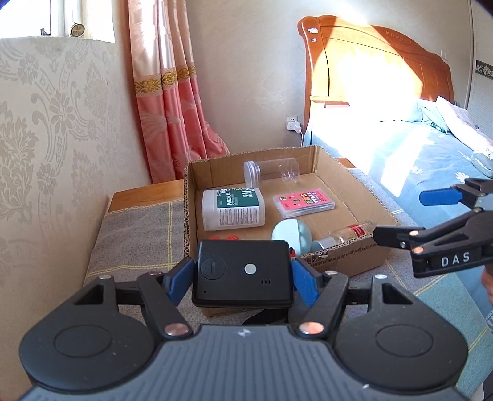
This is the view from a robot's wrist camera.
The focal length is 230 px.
Question: Determine the physical width of the white bottle seen at (230,208). (Unit: m) Tell me briefly.
Answer: It measures about 0.082 m.

Question: What's the depth to the white bottle seen at (230,208)? (Unit: m) Tell me briefly.
Answer: 0.297 m from the camera.

Question: Which is nearer to us in this shot, the brown cardboard box or the wooden headboard? Tell me briefly.
Answer: The brown cardboard box.

